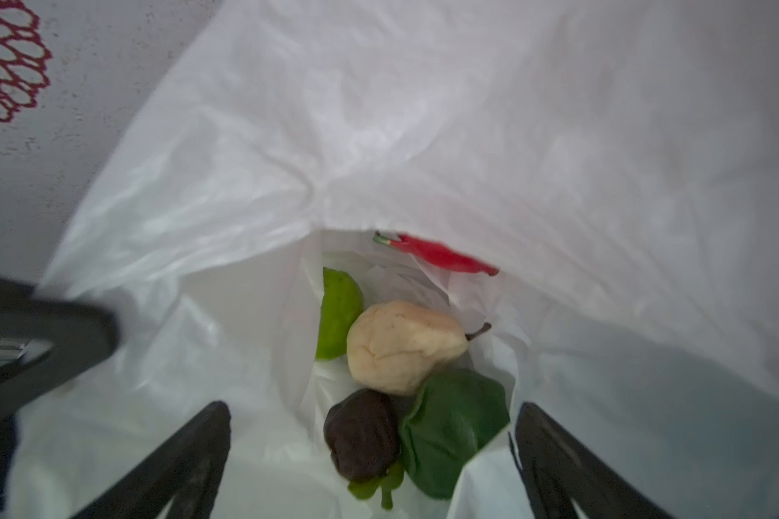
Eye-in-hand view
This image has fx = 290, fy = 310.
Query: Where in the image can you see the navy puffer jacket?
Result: I can't spot any navy puffer jacket.
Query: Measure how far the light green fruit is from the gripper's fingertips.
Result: About 149mm.
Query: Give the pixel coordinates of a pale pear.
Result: [404, 345]
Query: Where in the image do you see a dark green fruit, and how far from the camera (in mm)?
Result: [452, 429], 178mm
